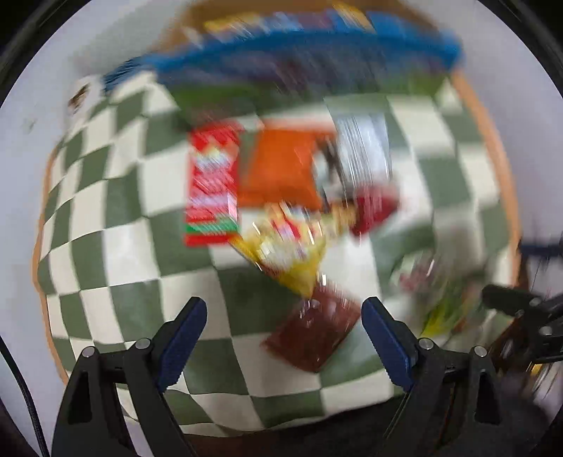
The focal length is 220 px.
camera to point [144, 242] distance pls 21.3 cm
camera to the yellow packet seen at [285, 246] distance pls 19.0 cm
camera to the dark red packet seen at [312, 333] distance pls 18.0 cm
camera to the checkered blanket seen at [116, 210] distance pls 21.0 cm
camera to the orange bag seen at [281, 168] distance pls 17.9 cm
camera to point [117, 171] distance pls 21.5 cm
